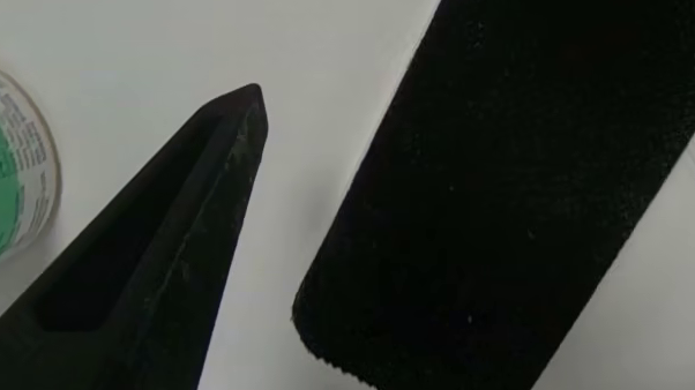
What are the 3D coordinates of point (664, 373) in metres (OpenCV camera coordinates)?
(0.082, 0.047, 0.186)

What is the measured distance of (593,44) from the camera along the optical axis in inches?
5.24

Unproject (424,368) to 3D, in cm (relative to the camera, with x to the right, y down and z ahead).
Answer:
(1.8, 3.8, 16.8)

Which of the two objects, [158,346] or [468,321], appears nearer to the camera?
[158,346]

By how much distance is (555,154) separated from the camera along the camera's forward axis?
143 mm

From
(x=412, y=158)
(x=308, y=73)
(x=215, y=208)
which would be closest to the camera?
(x=215, y=208)

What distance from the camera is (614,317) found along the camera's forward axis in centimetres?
18.6

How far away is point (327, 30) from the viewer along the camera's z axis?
7.39 inches

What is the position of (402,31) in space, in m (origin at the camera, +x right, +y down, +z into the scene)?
(0.014, -0.040, 0.181)

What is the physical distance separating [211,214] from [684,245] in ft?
0.40

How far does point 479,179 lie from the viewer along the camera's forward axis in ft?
0.49

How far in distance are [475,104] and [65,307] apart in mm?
85

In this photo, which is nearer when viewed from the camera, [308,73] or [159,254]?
[159,254]

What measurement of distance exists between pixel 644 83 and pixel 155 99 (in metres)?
0.13

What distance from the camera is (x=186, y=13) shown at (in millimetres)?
201

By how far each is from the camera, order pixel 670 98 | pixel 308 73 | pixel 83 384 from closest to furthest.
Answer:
pixel 83 384
pixel 670 98
pixel 308 73

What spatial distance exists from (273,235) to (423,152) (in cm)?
7.4

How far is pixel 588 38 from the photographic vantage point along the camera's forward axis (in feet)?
0.44

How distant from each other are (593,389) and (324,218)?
0.279 feet

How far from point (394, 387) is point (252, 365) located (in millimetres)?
71

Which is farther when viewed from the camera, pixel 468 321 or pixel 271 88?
pixel 271 88

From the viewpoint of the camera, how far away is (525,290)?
0.15 m

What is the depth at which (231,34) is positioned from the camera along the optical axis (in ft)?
0.65
